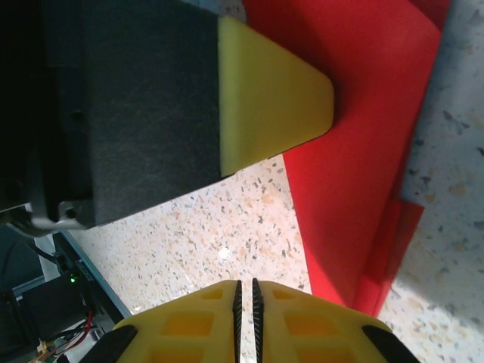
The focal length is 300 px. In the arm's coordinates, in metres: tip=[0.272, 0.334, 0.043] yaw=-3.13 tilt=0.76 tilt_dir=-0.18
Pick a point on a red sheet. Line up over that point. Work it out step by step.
Red sheet: pixel (375, 47)
Going straight down, the gripper lands at: (304, 252)
Error right in the picture ≈ 0.020 m
Error up in the picture ≈ 0.072 m
Picture right, in the arm's axes = (cos(yaw), sin(yaw)) = (cos(-3.13), sin(-3.13)) = (-1.000, -0.012)
Picture up, in the arm's axes = (-sin(yaw), cos(yaw)) = (0.012, -1.000)
Move = error right * picture right + error up * picture up = 0.020 * (-1.000, -0.012) + 0.072 * (0.012, -1.000) = (-0.019, -0.072) m
New position = tip + move = (0.272, 0.334) + (-0.019, -0.072) = (0.253, 0.262) m
Length of the move = sqrt((-0.019)^2 + (-0.072)^2) = 0.074 m
Already lined up (within 0.02 m)? 0.074 >= 0.02, so no
